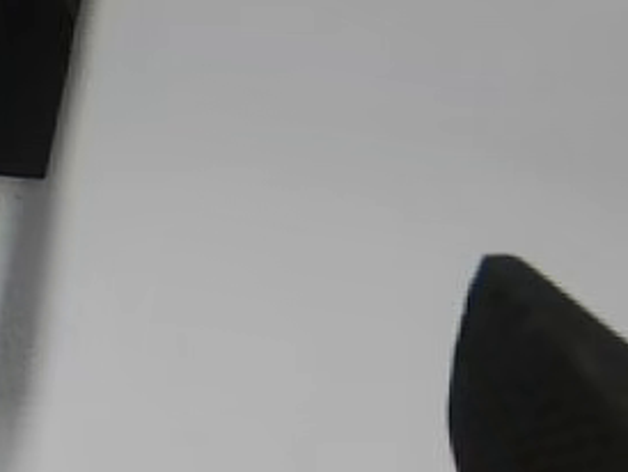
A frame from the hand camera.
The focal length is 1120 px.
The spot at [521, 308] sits 11 cm from the camera.
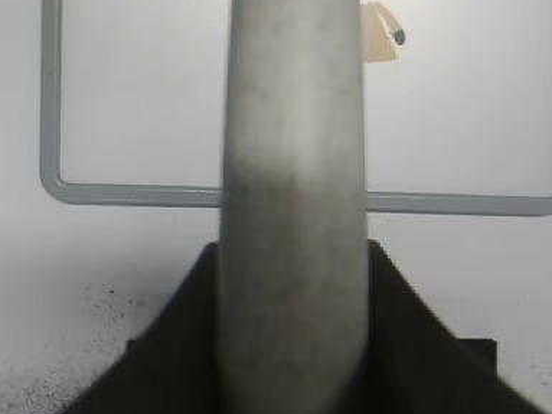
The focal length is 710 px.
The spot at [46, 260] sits 30 cm from the camera.
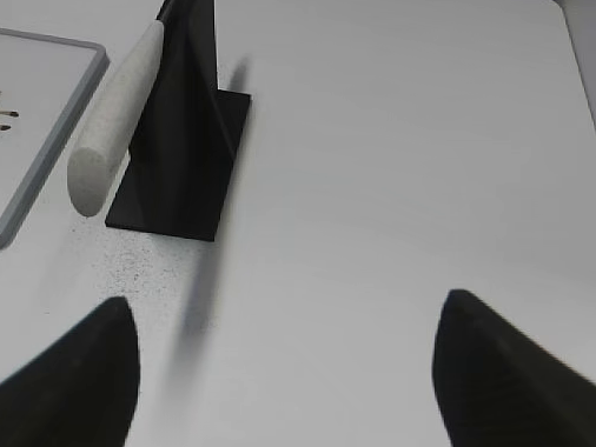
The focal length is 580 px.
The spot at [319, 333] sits 37 cm from the camera.
